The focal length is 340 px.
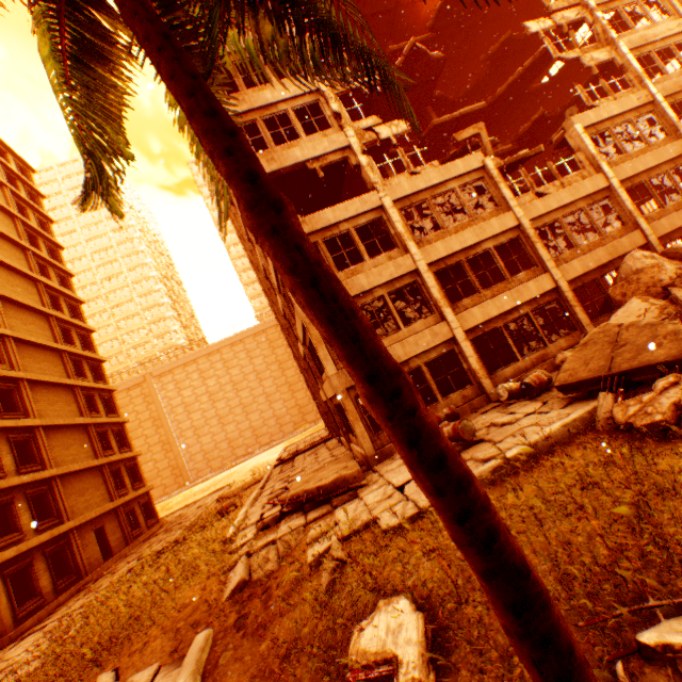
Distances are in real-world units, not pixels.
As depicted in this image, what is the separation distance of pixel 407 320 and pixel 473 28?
20826 mm

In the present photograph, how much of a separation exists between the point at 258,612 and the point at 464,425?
20.7 ft

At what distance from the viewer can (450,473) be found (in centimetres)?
150

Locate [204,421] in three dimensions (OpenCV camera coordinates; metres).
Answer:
(-21.58, 12.68, 53.75)

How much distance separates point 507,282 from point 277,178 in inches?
415

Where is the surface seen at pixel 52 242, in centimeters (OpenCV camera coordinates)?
(-2661, -910, 3148)

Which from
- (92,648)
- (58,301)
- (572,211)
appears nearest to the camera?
(92,648)

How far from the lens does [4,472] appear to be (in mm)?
16922

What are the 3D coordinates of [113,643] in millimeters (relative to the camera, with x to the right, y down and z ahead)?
(-5994, 7960, 8984)

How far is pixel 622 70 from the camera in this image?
16.9 metres

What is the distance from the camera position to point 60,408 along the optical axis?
23.0 meters

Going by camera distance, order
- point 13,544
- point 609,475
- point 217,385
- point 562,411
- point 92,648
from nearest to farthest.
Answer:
point 609,475 → point 562,411 → point 92,648 → point 13,544 → point 217,385

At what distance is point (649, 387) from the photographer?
23.5 feet

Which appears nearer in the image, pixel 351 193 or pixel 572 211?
pixel 572 211

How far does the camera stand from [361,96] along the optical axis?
20516 mm

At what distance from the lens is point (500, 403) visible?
11773mm

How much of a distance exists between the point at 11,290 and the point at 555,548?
32339 millimetres

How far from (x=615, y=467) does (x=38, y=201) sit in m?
45.5

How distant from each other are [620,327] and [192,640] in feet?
40.4

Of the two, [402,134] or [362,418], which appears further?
[402,134]

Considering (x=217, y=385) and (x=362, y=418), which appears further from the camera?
(x=217, y=385)

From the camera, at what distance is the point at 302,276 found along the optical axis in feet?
5.08

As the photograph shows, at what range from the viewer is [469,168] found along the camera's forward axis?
14.6 m
